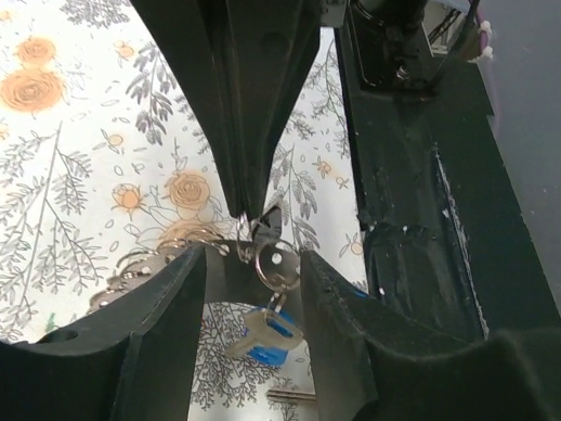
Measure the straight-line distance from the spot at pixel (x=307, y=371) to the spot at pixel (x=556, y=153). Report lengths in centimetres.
It comes to 27.8 cm.
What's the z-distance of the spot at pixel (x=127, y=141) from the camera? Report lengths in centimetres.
It's about 28.6 cm away.
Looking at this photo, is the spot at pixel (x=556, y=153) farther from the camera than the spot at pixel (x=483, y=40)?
no
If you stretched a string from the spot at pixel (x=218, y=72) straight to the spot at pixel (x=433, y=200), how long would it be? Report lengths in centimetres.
About 22.8 cm apart.
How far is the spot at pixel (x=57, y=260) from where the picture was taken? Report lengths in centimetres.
Looks like 23.7 cm.
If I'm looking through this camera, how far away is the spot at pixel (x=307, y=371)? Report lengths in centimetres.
It's roughly 23.4 cm from the lens.
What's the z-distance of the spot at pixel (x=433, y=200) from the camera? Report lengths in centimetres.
31.0 cm from the camera.
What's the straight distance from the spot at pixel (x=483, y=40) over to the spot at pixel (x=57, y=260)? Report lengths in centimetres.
About 41.6 cm apart.
